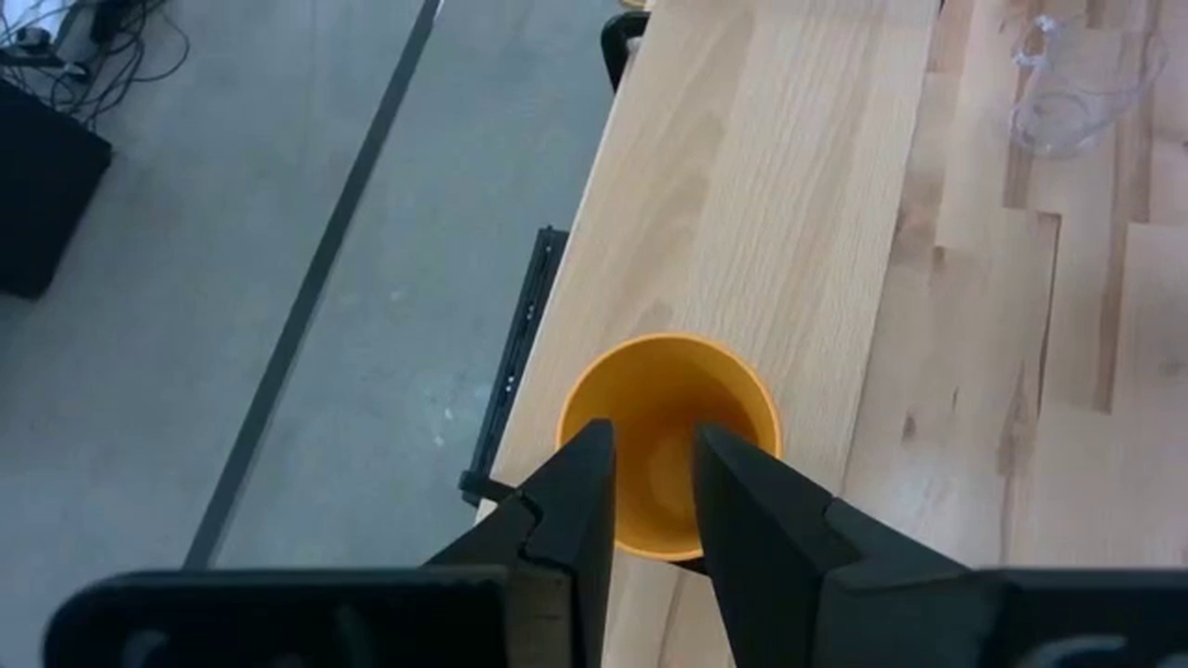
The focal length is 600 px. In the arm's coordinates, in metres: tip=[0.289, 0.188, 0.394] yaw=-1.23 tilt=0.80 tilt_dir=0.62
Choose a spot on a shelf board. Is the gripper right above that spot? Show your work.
Shelf board: pixel (780, 221)
Going straight down, the gripper lands at: (758, 564)
Error right in the image ≈ 0.042 m
Error up in the image ≈ 0.192 m
Image right, in the arm's axes = (cos(yaw), sin(yaw)) = (cos(-1.23), sin(-1.23)) = (0.334, -0.942)
Image up, in the arm's axes = (-sin(yaw), cos(yaw)) = (0.942, 0.334)
Move = error right × image right + error up × image up = 0.042 × (0.334, -0.942) + 0.192 × (0.942, 0.334) = (0.195, 0.025) m
New position = tip + move = (0.289, 0.188) + (0.195, 0.025) = (0.484, 0.213) m
Distance to move = √(0.195² + 0.025²) = 0.197 m
Lined up (within 0.02 m)? 0.197 ≥ 0.02, so no
